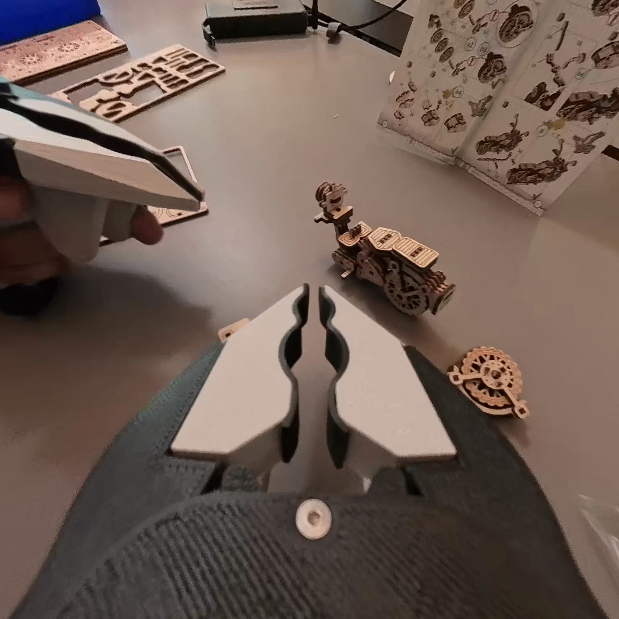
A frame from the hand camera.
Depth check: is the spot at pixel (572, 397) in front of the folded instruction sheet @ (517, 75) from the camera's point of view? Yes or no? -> yes
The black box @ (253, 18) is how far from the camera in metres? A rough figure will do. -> ~0.39 metres
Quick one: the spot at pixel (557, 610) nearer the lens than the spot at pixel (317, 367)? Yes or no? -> yes
